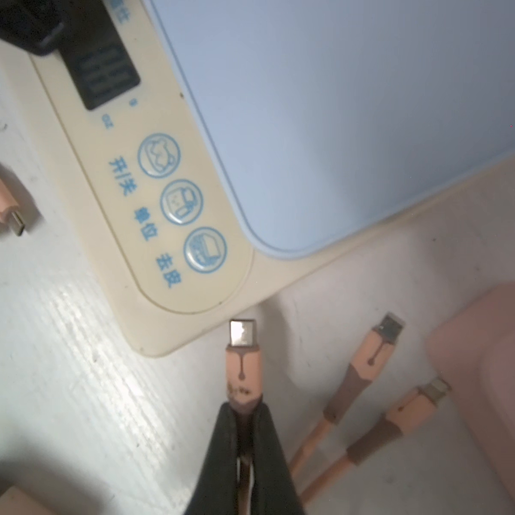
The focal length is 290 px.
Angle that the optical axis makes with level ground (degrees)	87°
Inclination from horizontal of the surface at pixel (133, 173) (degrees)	1°
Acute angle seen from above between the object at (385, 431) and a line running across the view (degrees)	39°
